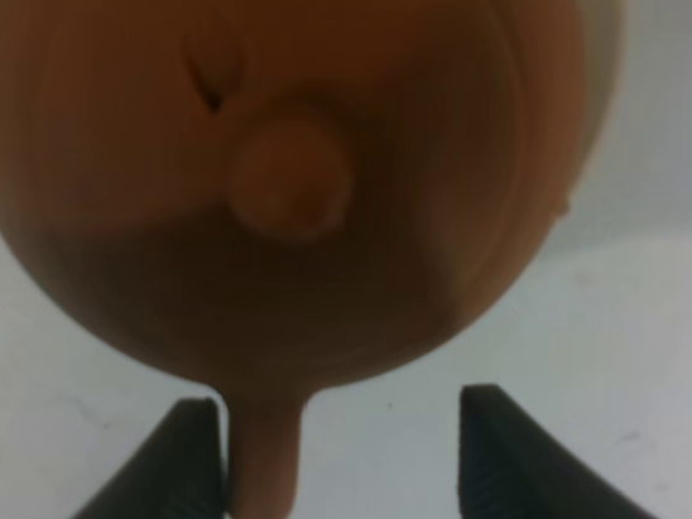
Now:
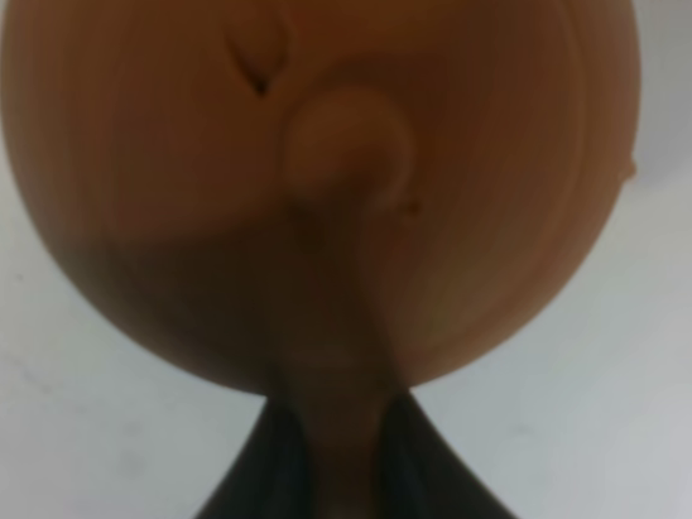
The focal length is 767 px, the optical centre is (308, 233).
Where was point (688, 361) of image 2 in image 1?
out of view
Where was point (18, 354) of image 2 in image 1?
[68, 389]
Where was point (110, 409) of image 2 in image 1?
hidden
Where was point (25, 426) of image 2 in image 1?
[85, 463]
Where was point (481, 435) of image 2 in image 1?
[577, 443]
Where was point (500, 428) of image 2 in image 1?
[598, 434]
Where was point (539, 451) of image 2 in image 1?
[647, 457]
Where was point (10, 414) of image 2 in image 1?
[68, 452]
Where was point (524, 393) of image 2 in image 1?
[622, 393]
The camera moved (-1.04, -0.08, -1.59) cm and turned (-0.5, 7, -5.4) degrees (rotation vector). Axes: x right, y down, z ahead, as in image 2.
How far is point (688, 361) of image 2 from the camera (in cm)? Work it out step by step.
Same point in image 1: out of view, so can't triangulate
Depth by eye ≈ 20.4 cm
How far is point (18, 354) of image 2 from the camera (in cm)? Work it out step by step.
Same point in image 1: (68, 389)
Lens distortion: small
With the camera's turn undone = (68, 389) rotated by (0.5, -7, 5.4) degrees = (-53, 361)
Shift in x = -53 − 18 = -71 px
Pixels from centre = -53 − 308 = -361 px
Depth = (focal length × move right − pixels from centre × move ahead) / shift = (767 × (-1.04) − (-361) × (-1.59)) / (-71) = (-797.68 − 573.99) / (-71) = -1371.67 / (-71) = 19.3 cm
